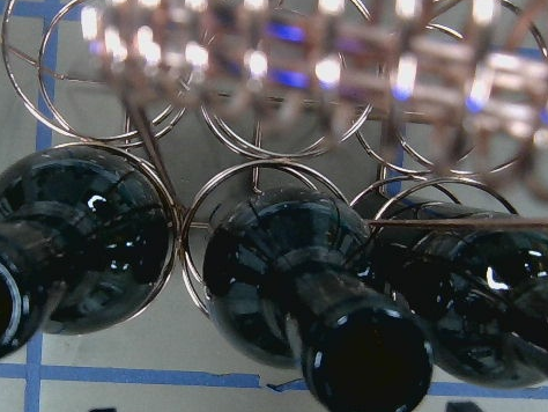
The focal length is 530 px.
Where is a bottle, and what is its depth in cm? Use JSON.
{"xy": [65, 250], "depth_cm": 14.0}
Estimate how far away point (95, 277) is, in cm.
17.1
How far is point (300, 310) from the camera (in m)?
0.135
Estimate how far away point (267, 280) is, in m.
0.178
